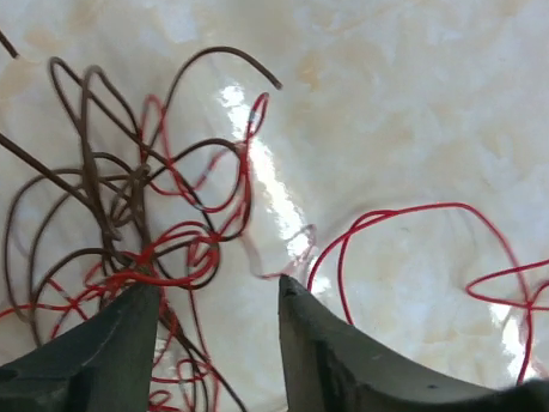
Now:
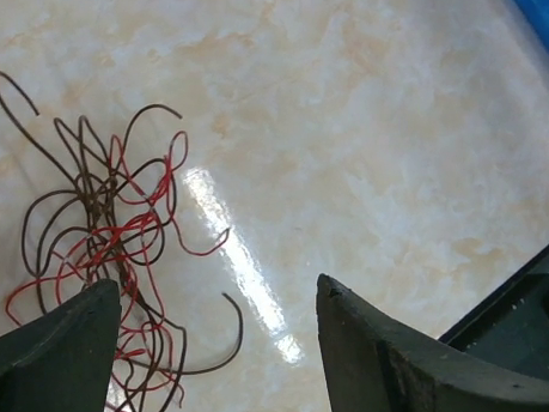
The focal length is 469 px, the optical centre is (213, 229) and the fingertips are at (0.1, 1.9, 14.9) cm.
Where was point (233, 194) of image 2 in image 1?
[319, 176]
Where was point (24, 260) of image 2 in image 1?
[7, 273]
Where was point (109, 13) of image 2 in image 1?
out of view
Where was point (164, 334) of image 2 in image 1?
[208, 379]
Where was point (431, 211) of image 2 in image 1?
out of view
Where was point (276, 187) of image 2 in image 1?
[381, 167]
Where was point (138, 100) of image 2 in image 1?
[186, 25]
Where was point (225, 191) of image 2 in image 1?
[308, 171]
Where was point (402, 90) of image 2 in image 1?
out of view
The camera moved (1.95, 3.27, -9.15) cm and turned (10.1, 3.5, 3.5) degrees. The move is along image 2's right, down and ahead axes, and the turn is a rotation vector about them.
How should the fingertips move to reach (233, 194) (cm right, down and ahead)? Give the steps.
Same point in image 1: (319, 176)
Lens distortion: small
Without the rotation = (319, 176) rotated by (-10.1, -3.5, -3.5) degrees = (288, 254)
Shift in y = 254 - 194 = 60 px
Pixels from centre = 254 - 229 = 25 px
Depth = (focal length * move down - pixels from centre * move ahead) / shift = (469 * 3.27 - 25 * (-9.15)) / 60 = (1533.63 - (-228.75)) / 60 = 1762.38 / 60 = 29.4 cm
Right of the camera = (x - centre x) * depth / focal length = (233 - 213) * 29.4 / 469 = 1.3 cm
Down from the camera = (y - centre y) * depth / focal length = (194 - 229) * 29.4 / 469 = -2.2 cm
Offset = (right, down, depth) - fingertips = (1.3, -2.2, 29.4) - (0.1, 1.9, 14.9) = (1.2, -4.1, 14.5) cm
Would the fingertips close on that exact spot? no
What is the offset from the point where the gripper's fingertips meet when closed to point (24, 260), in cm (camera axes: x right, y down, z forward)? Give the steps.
Same point in image 1: (7, 273)
Lens distortion: small
Without the rotation = (7, 273) rotated by (-10.1, -3.5, -3.5) degrees = (-31, 376)
Shift in y = 376 - 260 = 116 px
Pixels from centre = 376 - 229 = 147 px
Depth = (focal length * move down - pixels from centre * move ahead) / shift = (469 * 3.27 - 147 * (-9.15)) / 116 = (1533.63 - (-1345.05)) / 116 = 2878.68 / 116 = 24.8 cm
Right of the camera = (x - centre x) * depth / focal length = (24 - 213) * 24.8 / 469 = -10.0 cm
Down from the camera = (y - centre y) * depth / focal length = (260 - 229) * 24.8 / 469 = 1.6 cm
Offset = (right, down, depth) - fingertips = (-10.0, 1.6, 24.8) - (0.1, 1.9, 14.9) = (-10.1, -0.3, 9.9) cm
Would the fingertips close on that exact spot? no
